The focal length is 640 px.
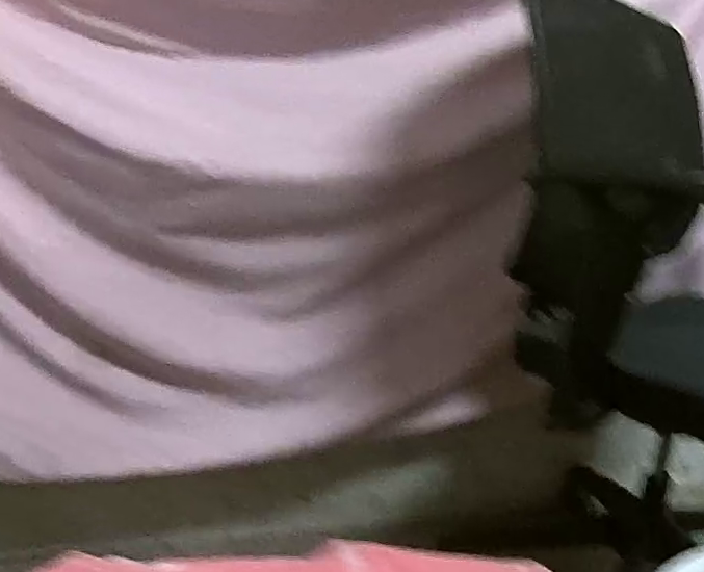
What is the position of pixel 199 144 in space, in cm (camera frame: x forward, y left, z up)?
(89.4, 22.4, 21.0)

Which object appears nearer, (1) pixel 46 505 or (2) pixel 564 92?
(2) pixel 564 92

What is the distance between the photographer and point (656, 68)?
908 millimetres

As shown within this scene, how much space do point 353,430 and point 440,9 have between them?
68.9cm

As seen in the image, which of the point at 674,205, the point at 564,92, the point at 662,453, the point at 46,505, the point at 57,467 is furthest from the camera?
the point at 46,505

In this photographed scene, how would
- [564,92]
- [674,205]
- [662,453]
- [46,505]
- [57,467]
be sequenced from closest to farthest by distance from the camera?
[674,205] → [564,92] → [662,453] → [57,467] → [46,505]

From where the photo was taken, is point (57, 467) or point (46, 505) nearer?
point (57, 467)

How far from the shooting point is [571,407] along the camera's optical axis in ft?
2.14

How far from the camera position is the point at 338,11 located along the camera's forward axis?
0.91 m

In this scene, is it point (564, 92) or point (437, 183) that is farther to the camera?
point (437, 183)

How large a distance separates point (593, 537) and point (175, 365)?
0.73 meters

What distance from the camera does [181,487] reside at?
1085mm

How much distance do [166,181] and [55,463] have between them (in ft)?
1.51

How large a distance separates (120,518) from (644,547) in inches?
36.04

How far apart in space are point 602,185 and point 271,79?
536 mm

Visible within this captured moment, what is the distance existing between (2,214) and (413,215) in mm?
629

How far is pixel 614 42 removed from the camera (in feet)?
2.74

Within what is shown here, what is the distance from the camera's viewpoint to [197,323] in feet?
3.12

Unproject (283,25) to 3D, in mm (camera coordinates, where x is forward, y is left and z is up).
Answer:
(905, 118, 394)

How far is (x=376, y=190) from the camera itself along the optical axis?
3.127ft

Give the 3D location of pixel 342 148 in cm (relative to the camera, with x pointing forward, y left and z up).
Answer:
(93.4, 2.0, 20.4)

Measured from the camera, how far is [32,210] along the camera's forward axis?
87.3 centimetres

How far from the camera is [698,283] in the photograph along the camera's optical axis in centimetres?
105.0
